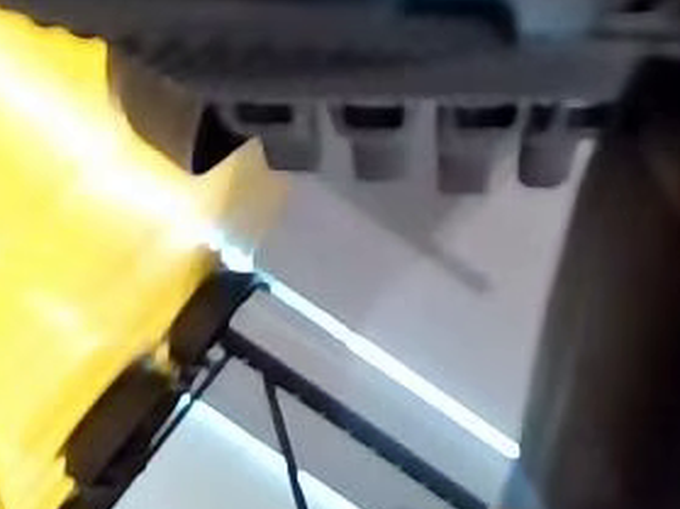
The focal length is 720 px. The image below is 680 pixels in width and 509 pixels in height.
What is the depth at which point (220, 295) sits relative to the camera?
862 millimetres

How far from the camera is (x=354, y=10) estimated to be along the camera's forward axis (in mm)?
51

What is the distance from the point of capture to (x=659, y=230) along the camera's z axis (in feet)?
0.159

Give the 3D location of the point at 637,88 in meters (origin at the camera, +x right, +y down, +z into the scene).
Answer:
(0.021, -0.012, 0.052)

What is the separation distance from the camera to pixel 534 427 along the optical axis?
6.3cm

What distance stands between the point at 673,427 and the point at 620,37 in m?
0.028

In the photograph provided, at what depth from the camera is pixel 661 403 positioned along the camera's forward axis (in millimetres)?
50

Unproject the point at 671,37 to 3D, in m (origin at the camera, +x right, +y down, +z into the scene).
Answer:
(0.023, -0.015, 0.050)

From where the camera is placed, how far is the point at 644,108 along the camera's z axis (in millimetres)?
50

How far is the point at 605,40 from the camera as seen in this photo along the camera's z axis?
51 millimetres

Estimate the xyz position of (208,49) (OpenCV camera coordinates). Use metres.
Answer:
(-0.010, -0.015, 0.058)

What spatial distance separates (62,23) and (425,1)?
27mm

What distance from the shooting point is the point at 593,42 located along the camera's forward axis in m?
0.052

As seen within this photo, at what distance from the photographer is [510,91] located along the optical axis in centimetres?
5.7
